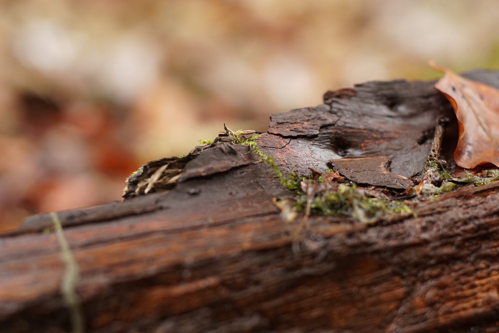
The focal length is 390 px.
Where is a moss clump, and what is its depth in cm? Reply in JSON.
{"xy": [351, 204], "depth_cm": 11.9}
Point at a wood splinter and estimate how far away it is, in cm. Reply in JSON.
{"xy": [438, 136], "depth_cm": 16.6}
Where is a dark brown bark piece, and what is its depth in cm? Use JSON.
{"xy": [370, 172], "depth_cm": 14.1}
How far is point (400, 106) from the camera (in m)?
0.19
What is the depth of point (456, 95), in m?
0.17
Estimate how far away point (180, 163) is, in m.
0.13
